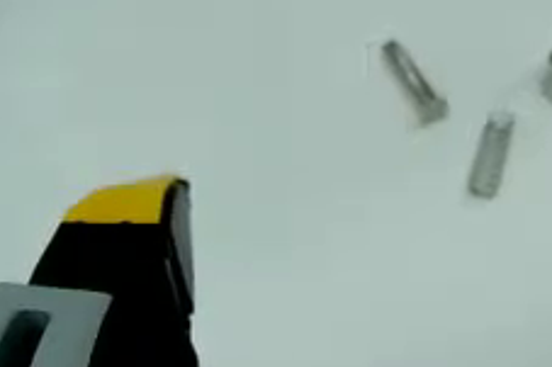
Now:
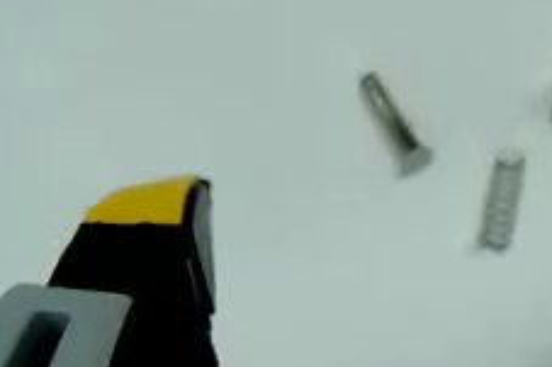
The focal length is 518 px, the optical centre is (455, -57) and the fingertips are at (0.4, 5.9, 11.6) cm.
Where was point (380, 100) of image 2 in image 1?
[402, 60]
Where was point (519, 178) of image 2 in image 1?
[507, 139]
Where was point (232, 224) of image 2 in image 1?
[240, 187]
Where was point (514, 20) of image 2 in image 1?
[513, 7]
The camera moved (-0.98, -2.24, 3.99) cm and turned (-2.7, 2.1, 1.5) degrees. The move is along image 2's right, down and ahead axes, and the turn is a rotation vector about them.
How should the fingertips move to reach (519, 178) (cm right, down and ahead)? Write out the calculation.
Same point in image 1: (507, 139)
Lens distortion: too large to triangulate
Depth ≈ 24.2 cm
Right of the camera ≈ 3.2 cm
Down from the camera ≈ 11.9 cm
Offset = (right, down, depth) − fingertips = (3.2, 11.9, 24.2) − (0.4, 5.9, 11.6) = (2.8, 6.0, 12.6) cm
Would closing now pinch that exact spot? no
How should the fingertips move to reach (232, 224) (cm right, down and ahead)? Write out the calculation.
Same point in image 1: (240, 187)
Lens distortion: too large to triangulate
Depth ≈ 19.3 cm
Right of the camera ≈ -10.1 cm
Down from the camera ≈ 12.7 cm
Offset = (right, down, depth) − fingertips = (-10.1, 12.7, 19.3) − (0.4, 5.9, 11.6) = (-10.5, 6.8, 7.7) cm
Would closing now pinch that exact spot? no
